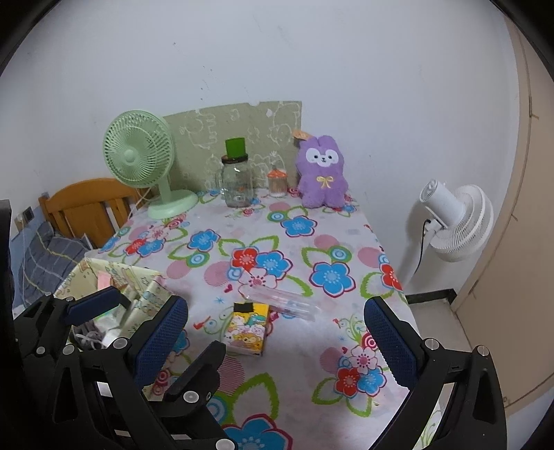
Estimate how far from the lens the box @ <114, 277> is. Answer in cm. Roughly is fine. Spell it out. Twenty-six centimetres.
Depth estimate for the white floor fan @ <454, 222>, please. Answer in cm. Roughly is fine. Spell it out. Fifty-one centimetres.
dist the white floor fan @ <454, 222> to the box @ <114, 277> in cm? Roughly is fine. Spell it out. Eighty-seven centimetres.
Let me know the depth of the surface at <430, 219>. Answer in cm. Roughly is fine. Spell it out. Fifty-eight centimetres.
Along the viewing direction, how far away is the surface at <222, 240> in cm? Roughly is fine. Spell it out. Forty-six centimetres.
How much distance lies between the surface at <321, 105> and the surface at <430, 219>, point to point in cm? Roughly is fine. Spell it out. Fifty-one centimetres.
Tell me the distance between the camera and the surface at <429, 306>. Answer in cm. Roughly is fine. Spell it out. One hundred four centimetres.
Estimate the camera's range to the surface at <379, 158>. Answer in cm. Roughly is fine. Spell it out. Sixty-one centimetres.
